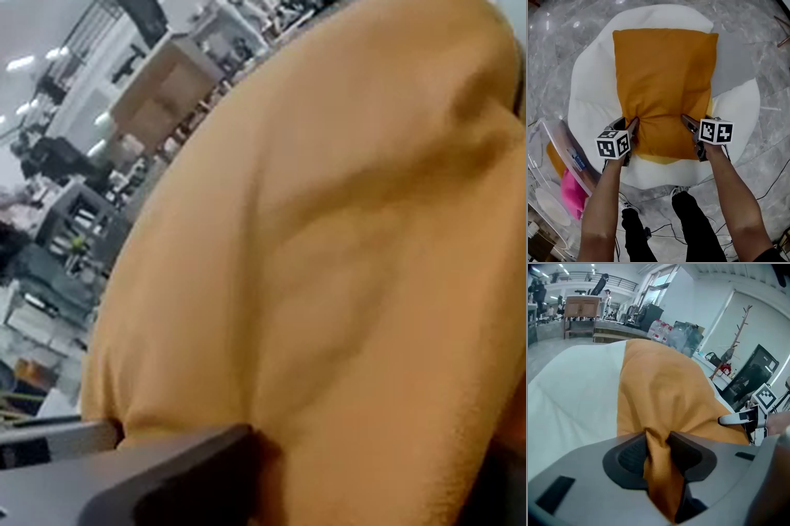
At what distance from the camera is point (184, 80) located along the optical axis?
1.705 metres

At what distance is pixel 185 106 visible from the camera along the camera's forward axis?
1.799 m

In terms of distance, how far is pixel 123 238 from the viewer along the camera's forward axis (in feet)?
8.918

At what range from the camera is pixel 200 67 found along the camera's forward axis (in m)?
1.662

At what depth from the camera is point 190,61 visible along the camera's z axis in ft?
5.368
